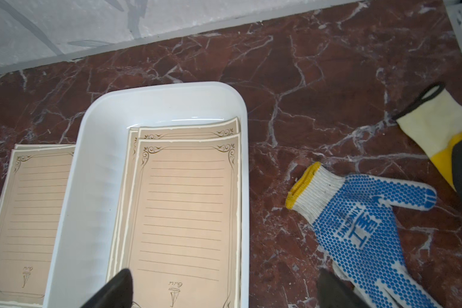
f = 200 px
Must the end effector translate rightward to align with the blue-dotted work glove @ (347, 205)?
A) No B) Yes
B)

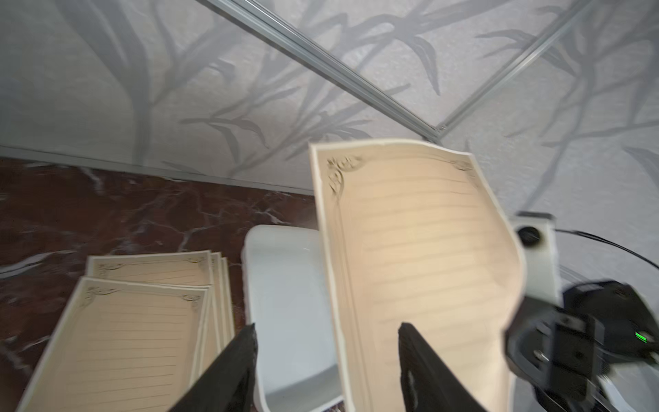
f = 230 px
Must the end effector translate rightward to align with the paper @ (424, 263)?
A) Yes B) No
A)

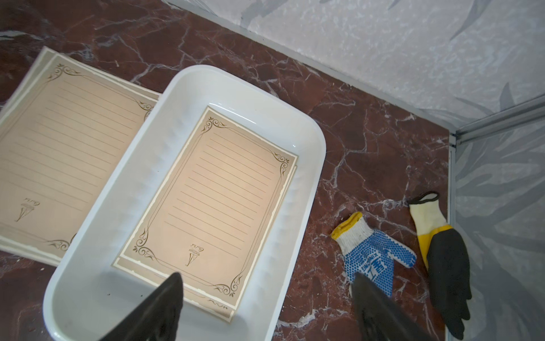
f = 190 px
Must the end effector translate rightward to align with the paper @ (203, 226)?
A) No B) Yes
A)

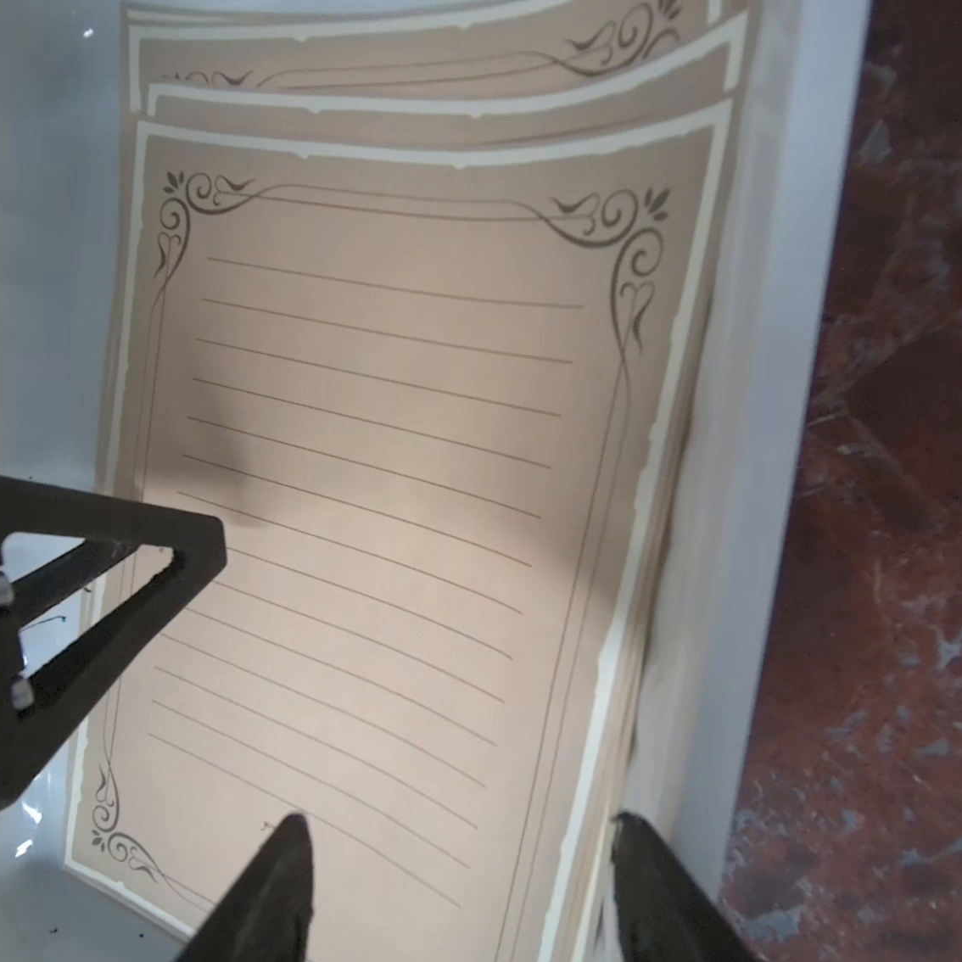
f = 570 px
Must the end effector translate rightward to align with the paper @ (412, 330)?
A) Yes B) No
B)

